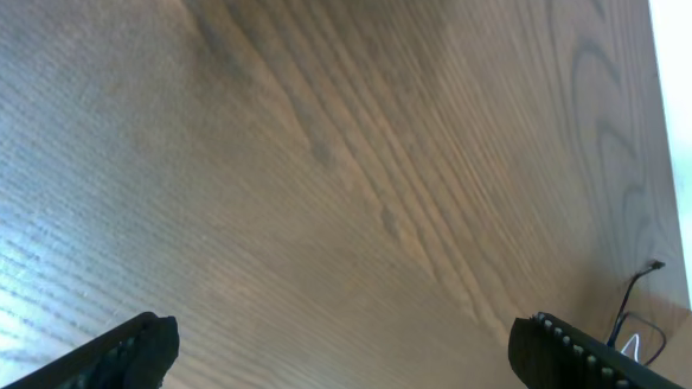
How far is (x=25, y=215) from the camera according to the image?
18.6 centimetres

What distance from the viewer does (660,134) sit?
48.3 centimetres

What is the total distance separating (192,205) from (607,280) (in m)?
0.579

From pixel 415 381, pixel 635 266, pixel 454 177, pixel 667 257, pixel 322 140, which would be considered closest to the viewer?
pixel 322 140

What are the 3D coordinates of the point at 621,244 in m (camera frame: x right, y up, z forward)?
(0.387, -0.071, 0.532)

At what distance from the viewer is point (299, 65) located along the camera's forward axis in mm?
229

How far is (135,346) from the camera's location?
0.084m

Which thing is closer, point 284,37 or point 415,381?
point 284,37

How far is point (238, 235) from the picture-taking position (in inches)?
9.63

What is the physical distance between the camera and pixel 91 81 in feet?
0.599

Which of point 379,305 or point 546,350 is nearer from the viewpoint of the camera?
point 546,350

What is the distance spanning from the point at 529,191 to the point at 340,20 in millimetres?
259

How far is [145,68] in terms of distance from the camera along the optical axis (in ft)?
0.628

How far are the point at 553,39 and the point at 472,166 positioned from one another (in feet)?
0.426

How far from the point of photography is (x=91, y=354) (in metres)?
0.071

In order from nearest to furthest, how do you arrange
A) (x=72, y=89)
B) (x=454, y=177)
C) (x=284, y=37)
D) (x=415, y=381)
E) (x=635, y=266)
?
1. (x=72, y=89)
2. (x=284, y=37)
3. (x=454, y=177)
4. (x=415, y=381)
5. (x=635, y=266)

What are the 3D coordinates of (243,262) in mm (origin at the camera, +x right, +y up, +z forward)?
(-67, -45, 253)

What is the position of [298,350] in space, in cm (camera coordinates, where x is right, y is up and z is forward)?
(-3.8, -12.3, 30.0)

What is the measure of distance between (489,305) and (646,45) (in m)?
0.321

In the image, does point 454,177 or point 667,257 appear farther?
point 667,257

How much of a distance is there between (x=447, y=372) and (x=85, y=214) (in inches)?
14.88

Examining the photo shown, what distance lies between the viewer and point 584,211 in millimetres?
449

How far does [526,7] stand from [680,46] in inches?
8.93
